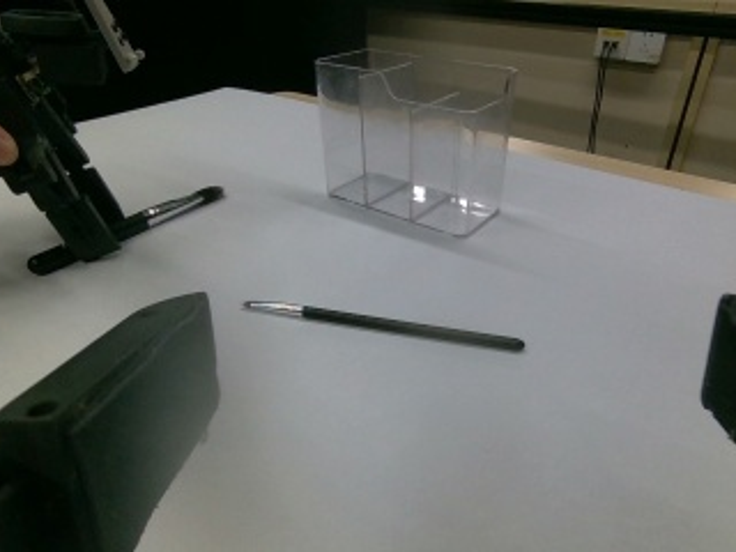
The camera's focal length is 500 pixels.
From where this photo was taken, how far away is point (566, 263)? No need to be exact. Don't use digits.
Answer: twelve inches
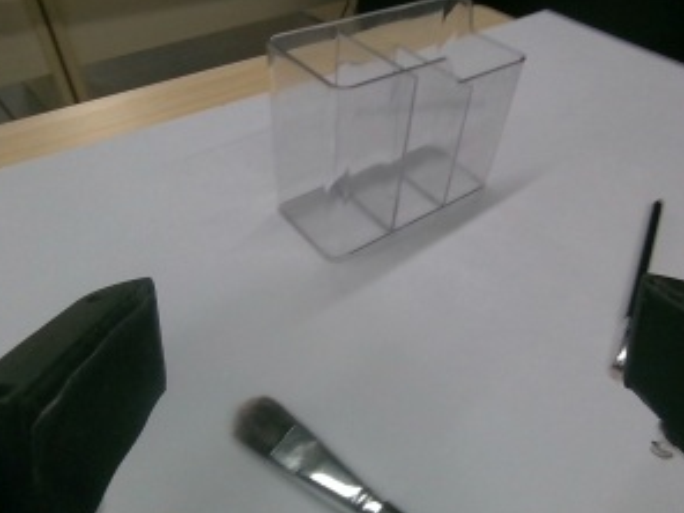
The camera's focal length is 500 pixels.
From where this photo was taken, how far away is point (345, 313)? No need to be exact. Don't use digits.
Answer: ten inches
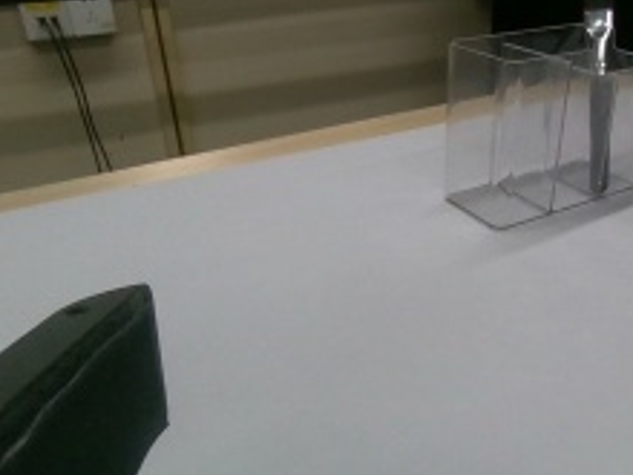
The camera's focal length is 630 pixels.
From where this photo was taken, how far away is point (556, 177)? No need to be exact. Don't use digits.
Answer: fourteen inches
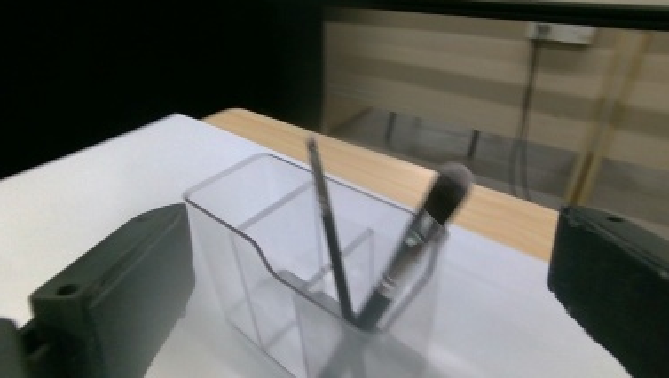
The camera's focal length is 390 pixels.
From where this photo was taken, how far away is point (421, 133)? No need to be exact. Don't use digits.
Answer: seventy-eight inches
